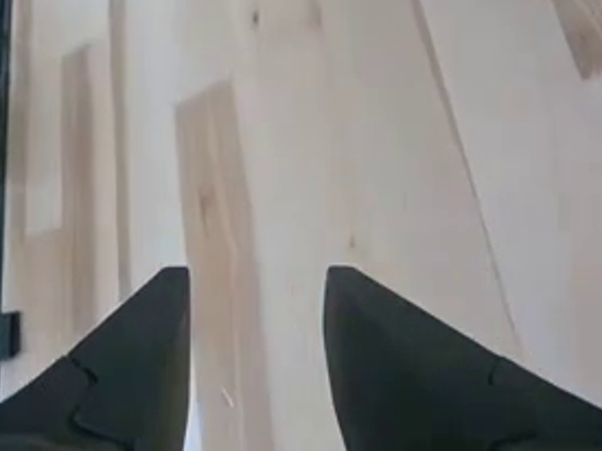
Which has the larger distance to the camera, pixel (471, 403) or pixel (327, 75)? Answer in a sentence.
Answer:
Pixel (327, 75), it's more distant.
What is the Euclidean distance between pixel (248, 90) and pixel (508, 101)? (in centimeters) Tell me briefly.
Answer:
About 12.1 cm, straight-line.
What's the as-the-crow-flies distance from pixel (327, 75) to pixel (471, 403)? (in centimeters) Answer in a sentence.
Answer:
It comes to 25.3 cm.
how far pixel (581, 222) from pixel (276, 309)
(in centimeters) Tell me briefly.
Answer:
Somewhere around 11.7 cm.
